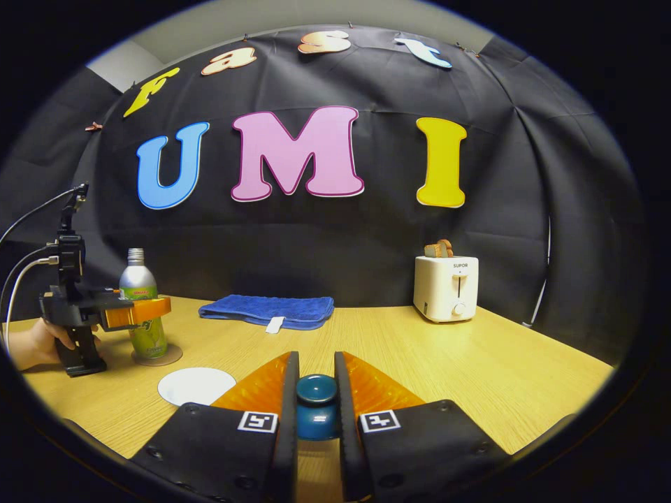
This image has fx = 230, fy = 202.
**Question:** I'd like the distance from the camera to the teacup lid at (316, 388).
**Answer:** ~9.1cm

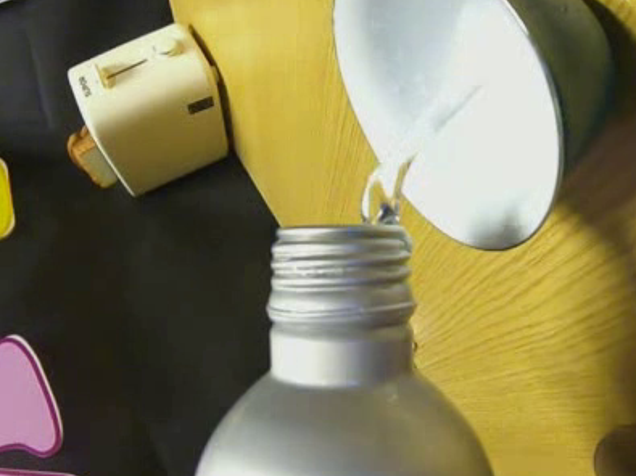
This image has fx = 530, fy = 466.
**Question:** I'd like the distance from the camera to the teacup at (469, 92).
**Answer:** ~11.4cm

